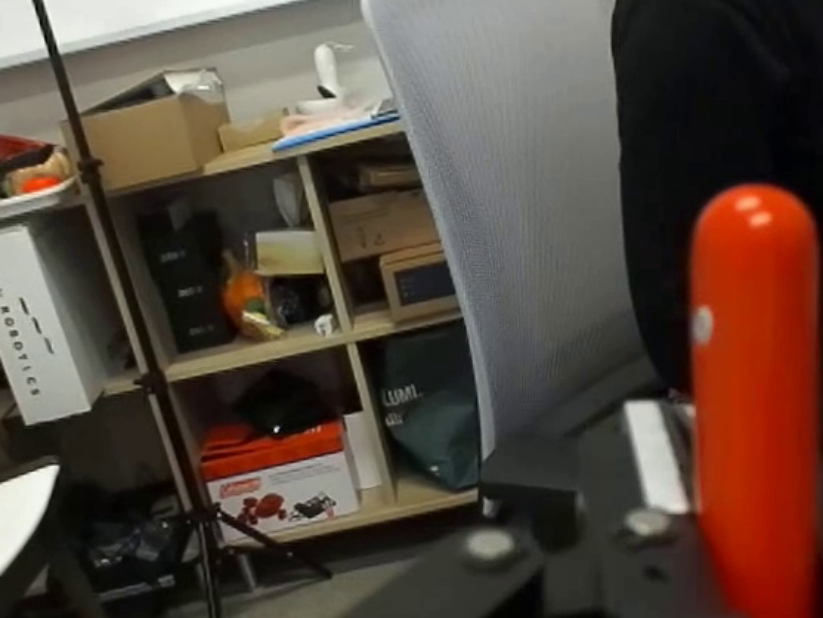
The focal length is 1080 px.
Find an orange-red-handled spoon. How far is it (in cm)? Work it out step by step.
Position in the image: (758, 413)
Edge pixels: (695, 454), (820, 454)
Size in the image = 820 − 695 = 125 px
True size ≈ 1.4 cm
Distance from the camera = focal length × true size ÷ size in the image = 1080 × 1.4 ÷ 125 = 12.1 cm
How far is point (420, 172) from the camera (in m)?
1.109
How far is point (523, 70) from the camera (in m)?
1.218
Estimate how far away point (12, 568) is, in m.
1.591
